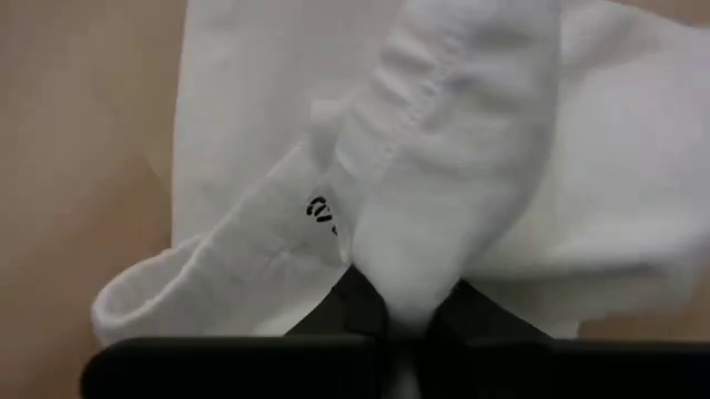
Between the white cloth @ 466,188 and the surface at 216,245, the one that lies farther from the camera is the surface at 216,245.
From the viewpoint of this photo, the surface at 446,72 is 9.3 centimetres away.
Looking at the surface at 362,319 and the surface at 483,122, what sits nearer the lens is the surface at 362,319.
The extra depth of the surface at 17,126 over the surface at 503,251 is 2.9 centimetres.
